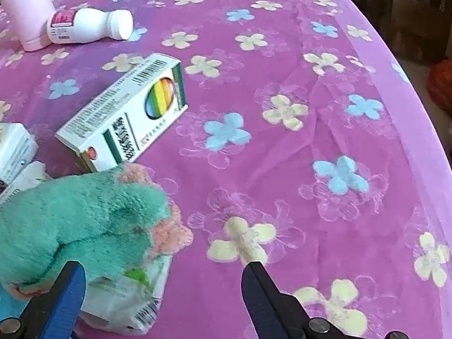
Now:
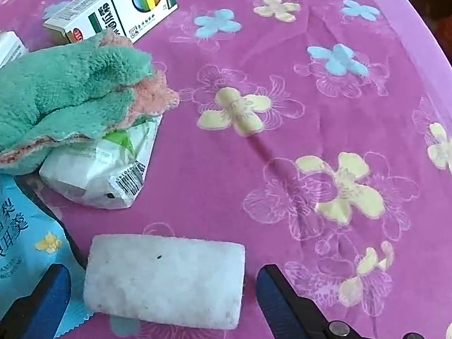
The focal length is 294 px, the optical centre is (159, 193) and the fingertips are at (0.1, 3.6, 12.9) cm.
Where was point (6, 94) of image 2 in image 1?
[27, 233]
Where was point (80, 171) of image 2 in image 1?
[102, 303]
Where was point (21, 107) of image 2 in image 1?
[43, 246]
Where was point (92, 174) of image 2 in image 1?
[112, 307]
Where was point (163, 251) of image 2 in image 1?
out of view
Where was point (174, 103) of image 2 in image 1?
[188, 242]
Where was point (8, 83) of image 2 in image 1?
[29, 221]
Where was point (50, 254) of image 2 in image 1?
out of view
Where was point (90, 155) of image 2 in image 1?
[110, 290]
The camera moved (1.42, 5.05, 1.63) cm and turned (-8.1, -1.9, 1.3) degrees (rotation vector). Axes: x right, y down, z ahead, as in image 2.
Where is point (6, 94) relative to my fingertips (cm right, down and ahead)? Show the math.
Match in image 1: (27, 233)
Lens distortion: too large to triangulate
Depth ≈ 12.5 cm
Right of the camera ≈ -7.5 cm
Down from the camera ≈ -4.9 cm
From the fingertips = (right, down, depth) - fingertips = (-7.5, -4.9, 12.5) - (0.1, 3.6, 12.9) = (-7.6, -8.5, -0.4) cm
Between the fingers? no
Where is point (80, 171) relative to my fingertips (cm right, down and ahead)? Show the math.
Match in image 1: (102, 303)
Lens distortion: too large to triangulate
Depth ≈ 14.2 cm
Right of the camera = (x - centre x) · depth / focal length = (80 - 159) · 14.2 / 294 = -3.8 cm
Down from the camera = (y - centre y) · depth / focal length = (171 - 193) · 14.2 / 294 = -1.1 cm
From the fingertips = (right, down, depth) - fingertips = (-3.8, -1.1, 14.2) - (0.1, 3.6, 12.9) = (-3.9, -4.7, 1.3) cm
Between the fingers? no
